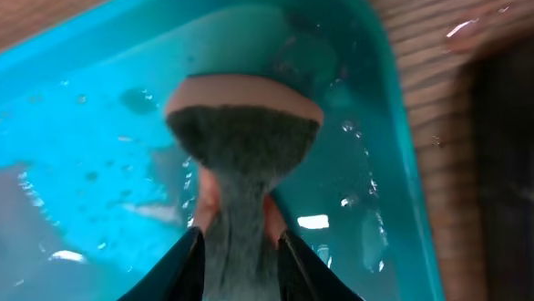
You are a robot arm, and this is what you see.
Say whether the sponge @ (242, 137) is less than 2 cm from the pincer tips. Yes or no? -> No.
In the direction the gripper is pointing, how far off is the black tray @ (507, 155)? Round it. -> 2 cm.
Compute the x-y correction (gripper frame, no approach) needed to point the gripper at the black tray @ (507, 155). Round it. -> Right: 10 cm, then up: 2 cm.
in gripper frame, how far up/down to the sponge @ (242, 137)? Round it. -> Up: 3 cm.
